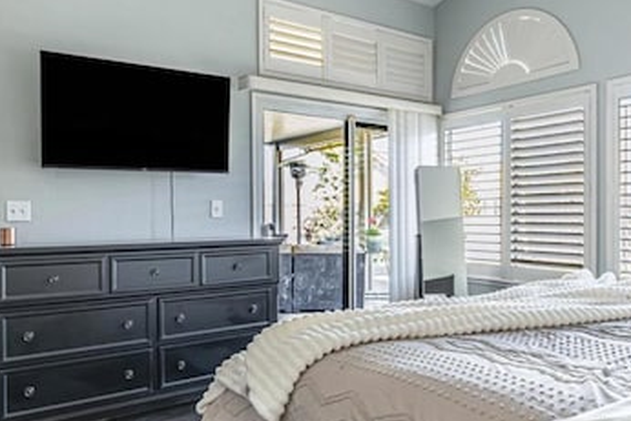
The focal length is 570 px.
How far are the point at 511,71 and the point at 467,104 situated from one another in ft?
1.57

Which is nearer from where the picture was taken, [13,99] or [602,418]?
[602,418]

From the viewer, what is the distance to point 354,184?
4.53 meters

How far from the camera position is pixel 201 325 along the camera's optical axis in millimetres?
3481

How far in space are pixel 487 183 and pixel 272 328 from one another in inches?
133

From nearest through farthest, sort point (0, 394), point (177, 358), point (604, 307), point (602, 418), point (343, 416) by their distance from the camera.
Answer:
point (602, 418)
point (343, 416)
point (604, 307)
point (0, 394)
point (177, 358)

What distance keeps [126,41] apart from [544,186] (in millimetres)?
3061

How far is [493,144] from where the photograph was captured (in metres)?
4.56

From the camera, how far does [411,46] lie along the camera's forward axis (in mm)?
4952

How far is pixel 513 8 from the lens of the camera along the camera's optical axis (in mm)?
4379

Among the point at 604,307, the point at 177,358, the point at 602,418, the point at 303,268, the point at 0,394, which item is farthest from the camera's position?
the point at 303,268

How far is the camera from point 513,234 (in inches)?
172

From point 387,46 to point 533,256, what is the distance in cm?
209

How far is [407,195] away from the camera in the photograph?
15.8 feet

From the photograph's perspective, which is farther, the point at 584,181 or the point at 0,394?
the point at 584,181

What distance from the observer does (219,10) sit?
13.2 feet

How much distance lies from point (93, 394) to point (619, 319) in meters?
2.63

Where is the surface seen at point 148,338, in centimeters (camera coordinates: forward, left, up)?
(330, 94, -73)

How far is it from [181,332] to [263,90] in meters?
1.73

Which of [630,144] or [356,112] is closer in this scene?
[630,144]

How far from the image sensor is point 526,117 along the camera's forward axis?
14.1 feet

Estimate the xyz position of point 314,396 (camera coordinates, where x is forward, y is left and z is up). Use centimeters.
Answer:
(134, 0, -43)

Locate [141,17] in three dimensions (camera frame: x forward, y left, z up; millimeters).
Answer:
(3725, 1113, 1245)
